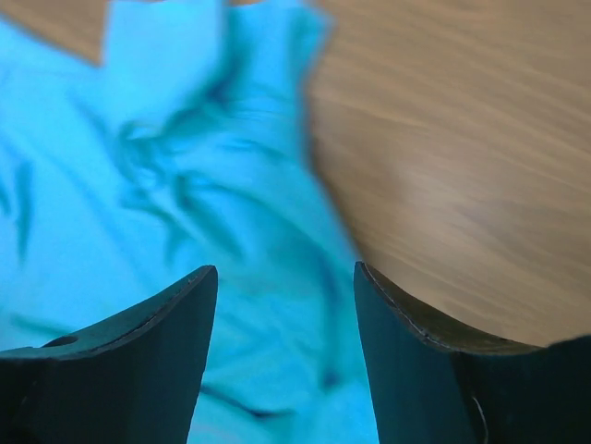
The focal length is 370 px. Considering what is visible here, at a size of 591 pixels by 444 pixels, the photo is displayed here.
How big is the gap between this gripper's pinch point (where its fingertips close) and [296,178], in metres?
0.11

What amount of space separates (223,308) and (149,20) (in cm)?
20.3

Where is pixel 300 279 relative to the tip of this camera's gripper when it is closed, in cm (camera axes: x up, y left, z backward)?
(-1.9, -0.7, -10.2)

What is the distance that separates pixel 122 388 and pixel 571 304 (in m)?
0.25

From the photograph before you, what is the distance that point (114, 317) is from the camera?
0.09 m

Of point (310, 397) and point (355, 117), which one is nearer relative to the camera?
point (355, 117)

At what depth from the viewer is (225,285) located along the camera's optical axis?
0.853ft

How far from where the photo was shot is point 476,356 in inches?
1.93

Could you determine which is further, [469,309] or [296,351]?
[296,351]

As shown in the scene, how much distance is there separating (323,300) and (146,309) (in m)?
0.17

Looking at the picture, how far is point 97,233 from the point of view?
27.5 cm

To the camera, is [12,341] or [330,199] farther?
[12,341]

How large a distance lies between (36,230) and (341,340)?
25.1 centimetres

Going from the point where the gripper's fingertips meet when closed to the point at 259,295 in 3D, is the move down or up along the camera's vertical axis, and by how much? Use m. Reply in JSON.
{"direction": "down", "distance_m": 0.031}

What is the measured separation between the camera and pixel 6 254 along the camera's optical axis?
295 millimetres

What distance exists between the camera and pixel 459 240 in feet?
0.75

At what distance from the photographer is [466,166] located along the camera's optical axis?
221 millimetres

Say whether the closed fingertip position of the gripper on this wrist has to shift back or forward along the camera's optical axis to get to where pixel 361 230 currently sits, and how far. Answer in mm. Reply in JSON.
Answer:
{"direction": "forward", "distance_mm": 91}

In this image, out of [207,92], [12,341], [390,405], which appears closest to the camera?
[390,405]

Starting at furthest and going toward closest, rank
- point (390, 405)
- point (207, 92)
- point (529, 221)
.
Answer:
point (207, 92) > point (529, 221) > point (390, 405)

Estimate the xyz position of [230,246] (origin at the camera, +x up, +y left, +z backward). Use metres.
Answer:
(-0.015, 0.047, -0.256)

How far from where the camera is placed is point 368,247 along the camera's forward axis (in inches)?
9.49

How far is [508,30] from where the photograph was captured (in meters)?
0.21

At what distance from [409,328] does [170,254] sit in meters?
0.22

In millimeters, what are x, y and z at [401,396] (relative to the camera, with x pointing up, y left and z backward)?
(-40, -24, -84)

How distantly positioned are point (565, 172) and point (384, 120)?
0.11m

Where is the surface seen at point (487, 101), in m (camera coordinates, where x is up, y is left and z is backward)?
(0.073, -0.112, -0.214)
